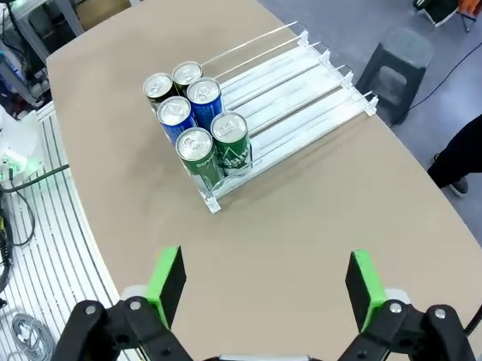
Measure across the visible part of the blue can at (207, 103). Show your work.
Physical size ~ 4.7 cm
Opposite edges: (192, 109), (221, 98)
Apparent size = sqrt((221 - 192)**2 + (109 - 98)**2) = 31 px
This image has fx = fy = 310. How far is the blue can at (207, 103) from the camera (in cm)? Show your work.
Depth = focal length * physical size / apparent size = 310 * 4.7 / 31 = 47.0 cm
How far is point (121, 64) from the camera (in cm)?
67.5
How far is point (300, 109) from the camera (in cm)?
59.7
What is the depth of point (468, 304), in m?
0.432
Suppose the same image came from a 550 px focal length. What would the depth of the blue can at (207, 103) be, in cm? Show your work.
Depth = focal length * physical size / apparent size = 550 * 4.7 / 31 = 83.4 cm
